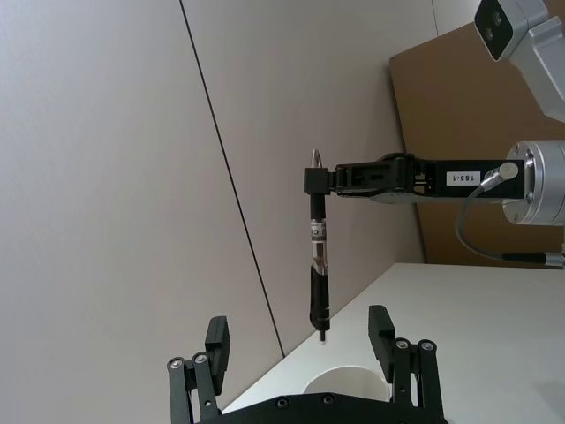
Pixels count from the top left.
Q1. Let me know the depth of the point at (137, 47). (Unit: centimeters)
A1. 44.9

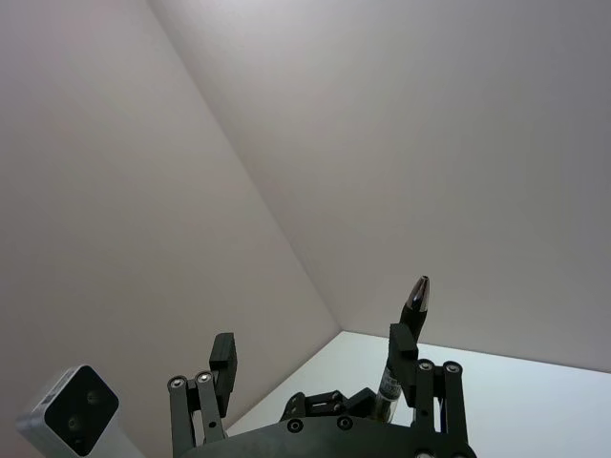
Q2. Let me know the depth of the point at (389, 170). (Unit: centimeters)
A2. 56.3

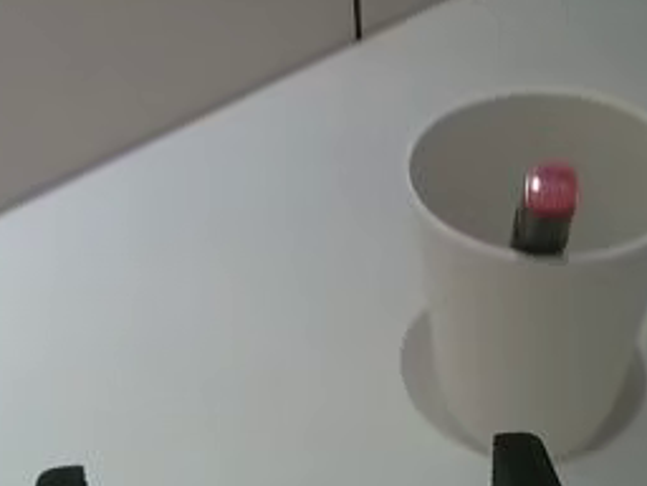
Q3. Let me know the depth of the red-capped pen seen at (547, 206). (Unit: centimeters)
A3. 32.8

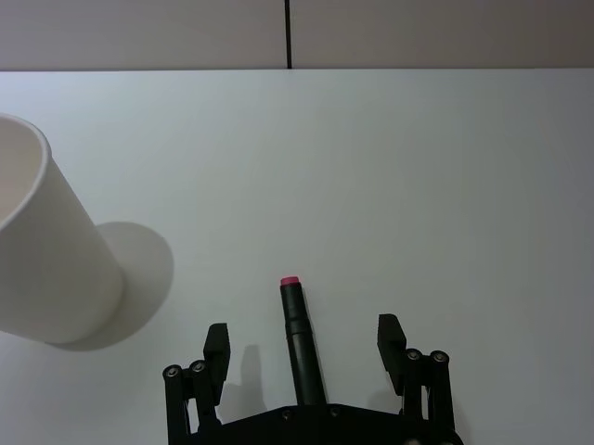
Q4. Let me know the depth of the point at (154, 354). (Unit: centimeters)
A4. 22.8

